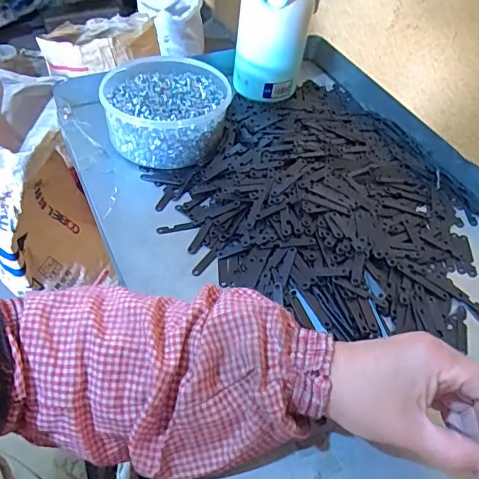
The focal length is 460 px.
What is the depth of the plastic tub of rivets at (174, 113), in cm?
56.9
